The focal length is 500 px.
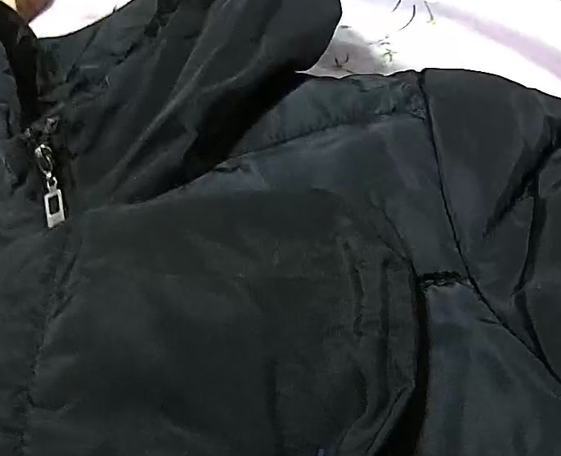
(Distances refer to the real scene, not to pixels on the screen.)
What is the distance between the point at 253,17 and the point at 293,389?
0.185 metres

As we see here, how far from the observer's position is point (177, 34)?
9.64 inches

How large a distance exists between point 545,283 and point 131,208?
0.152m

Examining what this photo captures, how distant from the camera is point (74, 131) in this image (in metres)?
0.247

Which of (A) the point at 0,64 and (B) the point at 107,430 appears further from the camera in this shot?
(A) the point at 0,64

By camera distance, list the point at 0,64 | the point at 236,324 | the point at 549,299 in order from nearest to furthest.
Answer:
the point at 549,299 < the point at 236,324 < the point at 0,64

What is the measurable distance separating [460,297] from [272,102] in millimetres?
136

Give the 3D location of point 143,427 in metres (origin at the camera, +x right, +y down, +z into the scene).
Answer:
(-0.039, 0.053, 0.128)

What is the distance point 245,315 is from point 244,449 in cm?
3.9

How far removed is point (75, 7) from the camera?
0.725 metres

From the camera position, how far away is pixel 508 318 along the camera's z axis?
12.2 cm

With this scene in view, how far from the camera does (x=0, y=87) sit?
0.310m

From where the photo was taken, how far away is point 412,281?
140 mm

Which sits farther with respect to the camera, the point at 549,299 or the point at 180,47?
the point at 180,47

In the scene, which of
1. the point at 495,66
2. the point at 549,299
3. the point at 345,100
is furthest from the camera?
the point at 495,66

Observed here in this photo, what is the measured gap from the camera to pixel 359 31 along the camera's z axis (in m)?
0.319

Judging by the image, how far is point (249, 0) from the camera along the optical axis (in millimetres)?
236

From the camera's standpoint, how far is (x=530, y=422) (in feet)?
0.343

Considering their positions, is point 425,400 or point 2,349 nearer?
point 425,400

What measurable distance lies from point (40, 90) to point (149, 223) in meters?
0.218

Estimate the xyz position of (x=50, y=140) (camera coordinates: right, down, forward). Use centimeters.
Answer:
(-12.2, -5.1, 24.8)

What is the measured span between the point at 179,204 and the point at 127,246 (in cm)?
2.5

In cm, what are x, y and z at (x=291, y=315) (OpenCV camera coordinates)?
(0.3, 2.5, 14.0)
